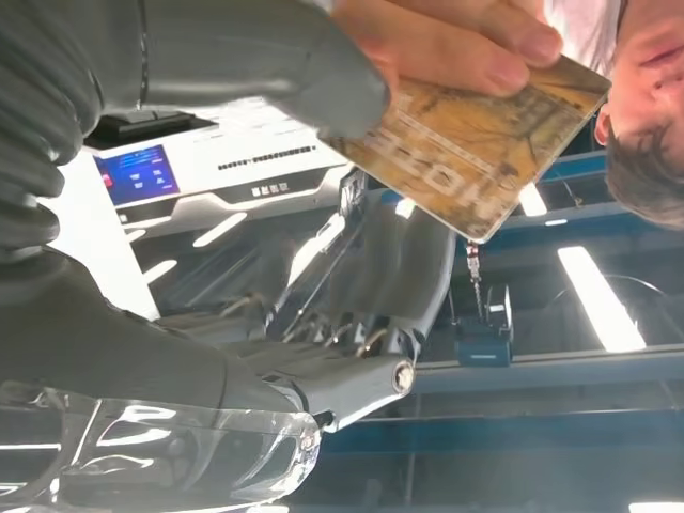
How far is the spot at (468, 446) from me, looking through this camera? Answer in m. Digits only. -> 2.105
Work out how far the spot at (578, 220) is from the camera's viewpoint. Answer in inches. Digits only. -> 160.9
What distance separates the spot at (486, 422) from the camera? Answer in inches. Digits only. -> 81.9
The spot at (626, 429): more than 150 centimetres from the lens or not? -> Yes.
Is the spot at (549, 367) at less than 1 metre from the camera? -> No.
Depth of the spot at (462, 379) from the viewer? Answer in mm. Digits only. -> 2456
